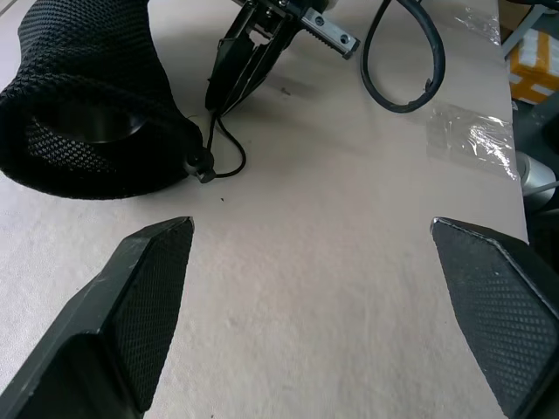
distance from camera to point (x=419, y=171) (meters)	0.217
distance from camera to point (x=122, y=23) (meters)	0.159
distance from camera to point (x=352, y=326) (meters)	0.162
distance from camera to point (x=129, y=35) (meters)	0.158
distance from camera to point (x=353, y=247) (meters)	0.183
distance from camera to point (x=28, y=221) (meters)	0.160
